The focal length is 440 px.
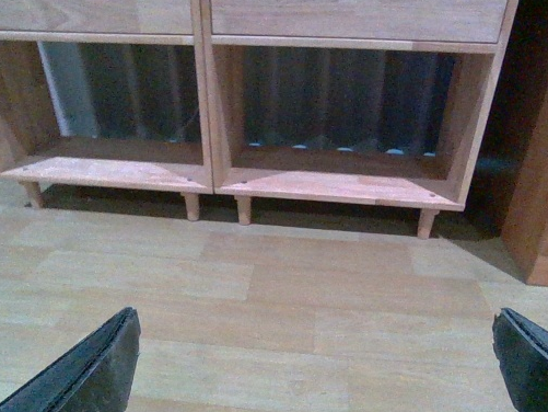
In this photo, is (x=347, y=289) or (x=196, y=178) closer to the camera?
(x=347, y=289)

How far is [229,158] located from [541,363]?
1.087m

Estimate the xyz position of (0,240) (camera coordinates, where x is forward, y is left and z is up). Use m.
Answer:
(1.077, 0.680, -0.086)

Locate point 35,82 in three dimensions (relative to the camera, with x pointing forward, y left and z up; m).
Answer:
(1.203, 0.651, 0.335)

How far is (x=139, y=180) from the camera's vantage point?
1.138 m

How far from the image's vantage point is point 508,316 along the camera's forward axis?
0.095 meters

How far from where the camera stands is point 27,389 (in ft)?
0.233

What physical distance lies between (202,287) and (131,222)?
0.337 meters

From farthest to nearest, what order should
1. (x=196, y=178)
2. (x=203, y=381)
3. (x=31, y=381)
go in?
1. (x=196, y=178)
2. (x=203, y=381)
3. (x=31, y=381)

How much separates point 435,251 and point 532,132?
33.4 centimetres

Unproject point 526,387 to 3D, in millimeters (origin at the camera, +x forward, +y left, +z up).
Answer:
(86, -52, -37)

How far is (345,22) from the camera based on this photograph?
83.4 centimetres

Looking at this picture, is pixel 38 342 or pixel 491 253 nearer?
pixel 38 342

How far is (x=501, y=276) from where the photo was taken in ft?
3.149

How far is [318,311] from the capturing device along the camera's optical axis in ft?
2.856

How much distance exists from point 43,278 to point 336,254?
2.178 ft

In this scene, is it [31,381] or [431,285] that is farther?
[431,285]

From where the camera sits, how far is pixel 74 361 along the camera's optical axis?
78 mm

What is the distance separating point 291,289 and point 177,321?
24.6 centimetres

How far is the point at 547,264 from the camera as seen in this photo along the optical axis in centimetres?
90.2

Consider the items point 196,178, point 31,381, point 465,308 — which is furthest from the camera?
point 196,178

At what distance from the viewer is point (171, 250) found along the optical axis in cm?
105.4

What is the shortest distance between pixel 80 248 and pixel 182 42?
1.774 ft
